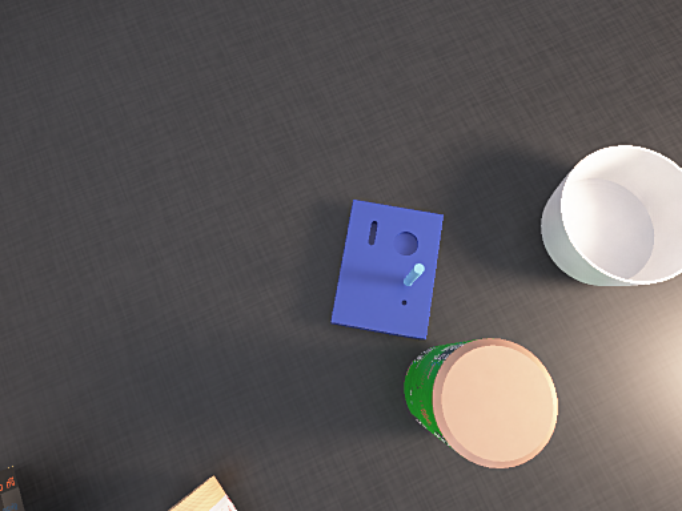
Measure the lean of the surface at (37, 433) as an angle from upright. Around 90 deg
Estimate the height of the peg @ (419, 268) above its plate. Around 5 centimetres
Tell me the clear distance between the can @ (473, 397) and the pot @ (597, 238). Around 10 centimetres
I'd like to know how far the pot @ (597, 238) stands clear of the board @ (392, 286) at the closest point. Around 8 centimetres
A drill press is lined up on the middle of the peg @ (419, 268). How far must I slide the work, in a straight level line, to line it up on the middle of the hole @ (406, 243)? Around 3 centimetres
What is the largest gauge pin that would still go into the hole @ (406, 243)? Around 2 centimetres
